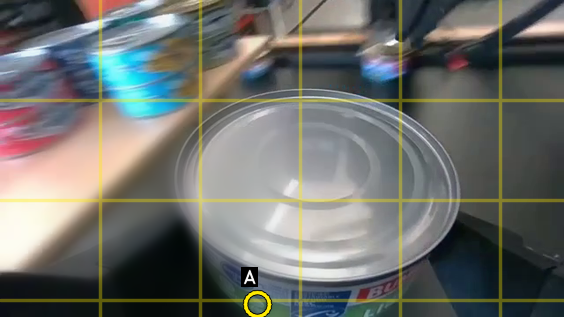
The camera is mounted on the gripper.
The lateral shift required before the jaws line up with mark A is 0.02 m left.
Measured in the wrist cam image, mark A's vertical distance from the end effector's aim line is 0.01 m down.
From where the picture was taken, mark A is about 0.08 m away.
